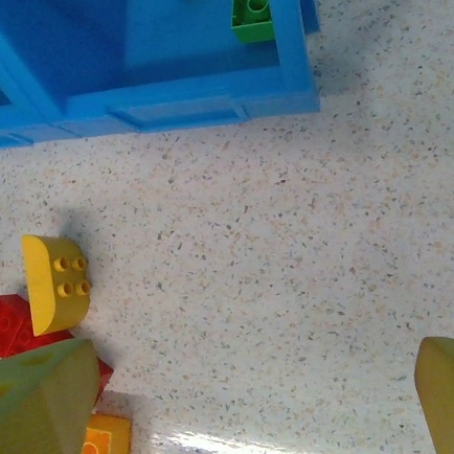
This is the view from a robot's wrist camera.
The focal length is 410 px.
Does hugging the left side of the frame give less or more clearance from the blue tray located at (88, 43) than hugging the right side?
=> less
If I poke the yellow lego located at (55, 265) on its right side, will it slide toward the centre of the photo?
=> no
